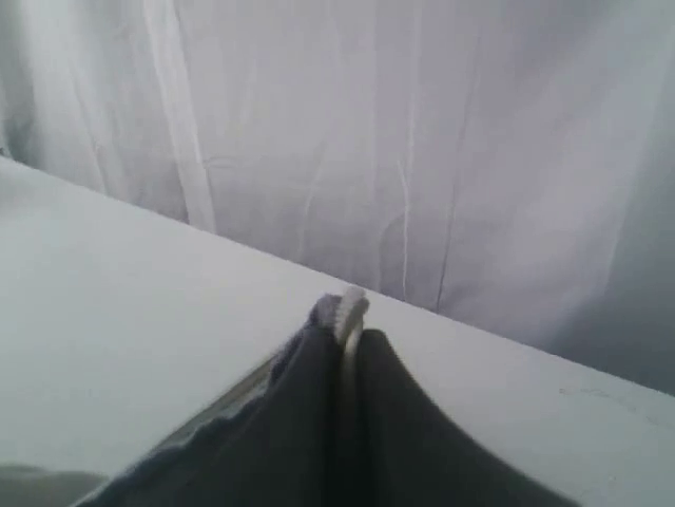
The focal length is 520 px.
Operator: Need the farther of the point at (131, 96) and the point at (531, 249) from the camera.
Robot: the point at (131, 96)
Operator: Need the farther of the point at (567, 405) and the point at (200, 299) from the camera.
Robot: the point at (200, 299)
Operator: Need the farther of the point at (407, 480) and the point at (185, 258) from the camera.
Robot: the point at (185, 258)
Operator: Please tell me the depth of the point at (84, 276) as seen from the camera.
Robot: 62.2 centimeters
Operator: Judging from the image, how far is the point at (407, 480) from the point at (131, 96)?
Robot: 83.0 centimeters
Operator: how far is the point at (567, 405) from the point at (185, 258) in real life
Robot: 45.3 centimeters
